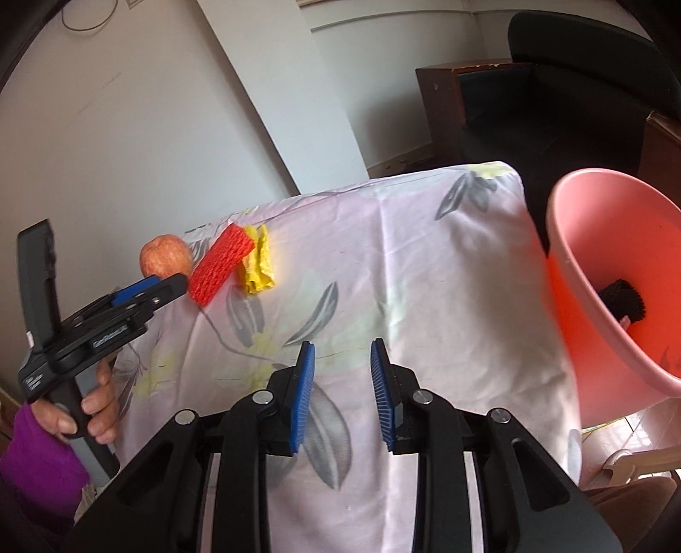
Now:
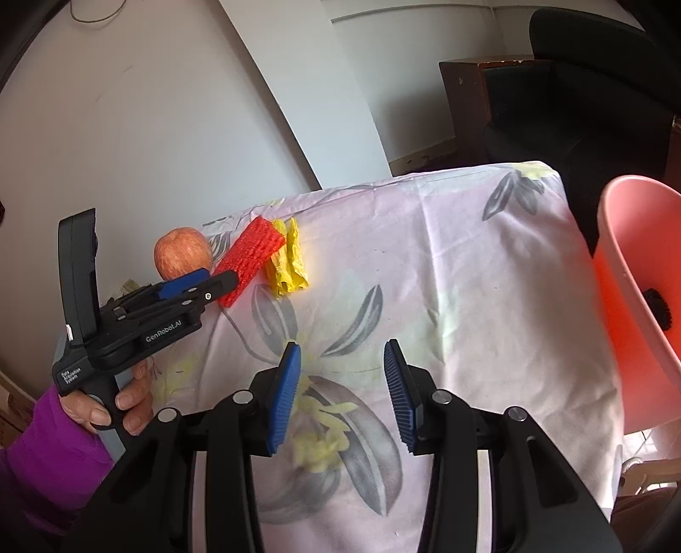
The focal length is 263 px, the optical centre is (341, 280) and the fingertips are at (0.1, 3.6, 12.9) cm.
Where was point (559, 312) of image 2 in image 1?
[504, 301]
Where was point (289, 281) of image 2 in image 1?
[257, 281]
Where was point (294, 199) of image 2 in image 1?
[267, 206]
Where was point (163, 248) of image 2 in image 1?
[147, 253]
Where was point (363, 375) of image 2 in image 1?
[318, 361]
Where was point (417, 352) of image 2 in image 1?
[366, 340]
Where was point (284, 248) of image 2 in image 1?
[254, 251]
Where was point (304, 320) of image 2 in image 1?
[270, 315]
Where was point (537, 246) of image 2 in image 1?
[485, 240]
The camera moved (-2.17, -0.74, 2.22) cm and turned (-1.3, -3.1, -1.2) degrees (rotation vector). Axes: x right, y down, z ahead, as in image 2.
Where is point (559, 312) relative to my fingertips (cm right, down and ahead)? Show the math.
In image 1: (504, 301)
Lens distortion: too large to triangulate
Estimated depth ~ 12.2 cm
Right of the camera ~ 13.7 cm
Down from the camera ~ 2.0 cm
From the fingertips = (right, down, depth) - fingertips = (13.7, 2.0, 12.2) - (0.1, 3.6, 12.9) = (13.6, -1.6, -0.7) cm
Between the fingers? no
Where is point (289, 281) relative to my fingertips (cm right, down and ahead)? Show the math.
In image 1: (257, 281)
Lens distortion: too large to triangulate
Estimated depth ~ 21.6 cm
Right of the camera = (x - centre x) * depth / focal length = (289 - 341) * 21.6 / 263 = -4.3 cm
Down from the camera = (y - centre y) * depth / focal length = (281 - 280) * 21.6 / 263 = 0.1 cm
From the fingertips = (right, down, depth) - fingertips = (-4.3, 0.1, 21.6) - (0.1, 3.6, 12.9) = (-4.4, -3.5, 8.7) cm
Between the fingers? no
